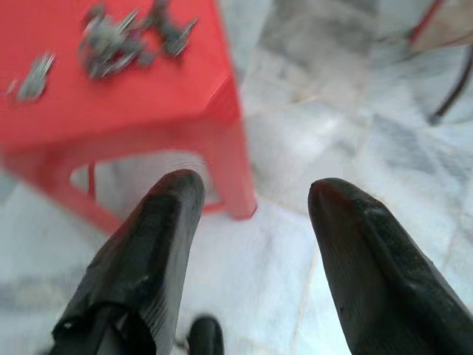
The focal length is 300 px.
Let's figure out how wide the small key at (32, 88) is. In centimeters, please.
It's about 1.7 cm across.

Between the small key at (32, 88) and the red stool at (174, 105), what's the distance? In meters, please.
About 0.135 m.

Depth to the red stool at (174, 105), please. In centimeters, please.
27.1 cm or so.

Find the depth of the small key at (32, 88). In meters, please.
Somewhere near 0.275 m.

